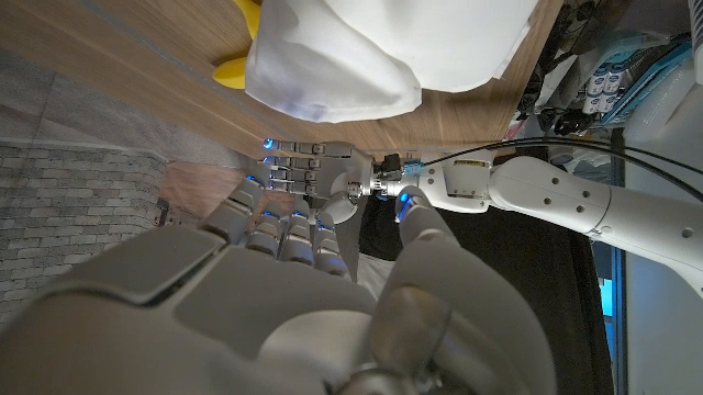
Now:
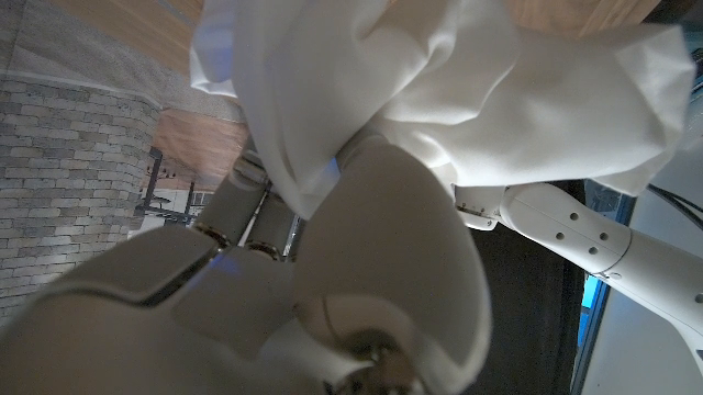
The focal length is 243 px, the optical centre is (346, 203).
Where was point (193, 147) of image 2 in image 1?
[197, 195]
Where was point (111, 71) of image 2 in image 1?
[123, 133]
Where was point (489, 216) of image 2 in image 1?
[480, 197]
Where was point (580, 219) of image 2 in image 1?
[561, 183]
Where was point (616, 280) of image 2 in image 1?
[608, 233]
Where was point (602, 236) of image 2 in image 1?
[584, 194]
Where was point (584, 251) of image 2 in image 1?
[573, 211]
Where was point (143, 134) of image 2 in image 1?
[151, 186]
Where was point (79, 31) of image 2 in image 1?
[97, 101]
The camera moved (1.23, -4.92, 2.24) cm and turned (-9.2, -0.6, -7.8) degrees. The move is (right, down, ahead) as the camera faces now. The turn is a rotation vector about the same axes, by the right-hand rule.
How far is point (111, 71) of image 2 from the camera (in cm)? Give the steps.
Match in image 1: (123, 133)
Lens distortion: small, but non-square pixels can throw off triangulation
Estimated depth ~ 48.8 cm
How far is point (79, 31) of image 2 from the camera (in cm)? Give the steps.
Match in image 1: (97, 101)
Lens distortion: small, but non-square pixels can throw off triangulation
Estimated depth ~ 43.4 cm
